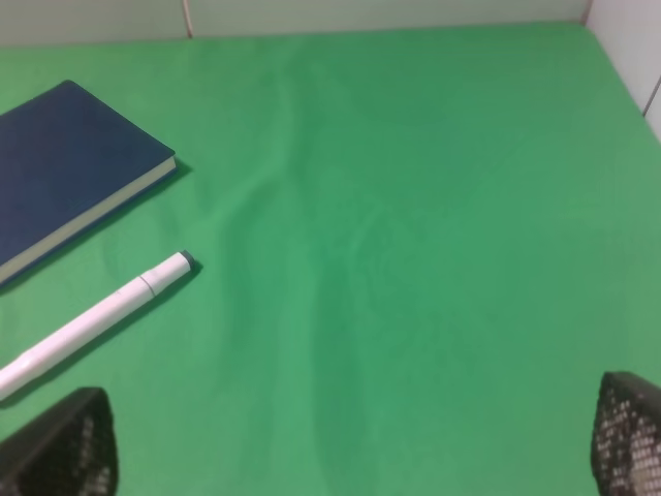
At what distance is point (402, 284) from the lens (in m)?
0.432

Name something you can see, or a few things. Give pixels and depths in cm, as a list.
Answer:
- pen (93, 316): 40.8 cm

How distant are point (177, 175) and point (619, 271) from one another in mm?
346

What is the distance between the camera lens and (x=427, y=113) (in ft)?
1.840

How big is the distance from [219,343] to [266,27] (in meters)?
0.379

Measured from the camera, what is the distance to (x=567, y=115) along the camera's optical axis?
54.7cm

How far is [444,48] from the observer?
0.629m

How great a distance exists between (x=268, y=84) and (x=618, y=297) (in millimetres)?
366

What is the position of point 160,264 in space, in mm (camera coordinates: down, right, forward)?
(8, -117, 436)

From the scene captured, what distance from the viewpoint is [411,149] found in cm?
52.8

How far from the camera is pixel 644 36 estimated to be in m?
0.542

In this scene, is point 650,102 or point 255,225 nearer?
point 255,225

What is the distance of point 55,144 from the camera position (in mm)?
517

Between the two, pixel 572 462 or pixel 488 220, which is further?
pixel 488 220

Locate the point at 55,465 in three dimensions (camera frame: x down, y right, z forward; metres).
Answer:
(0.032, -0.041, 0.095)

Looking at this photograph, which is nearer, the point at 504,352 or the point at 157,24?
the point at 504,352

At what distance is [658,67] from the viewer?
0.526 meters

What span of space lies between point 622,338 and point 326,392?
18.9cm
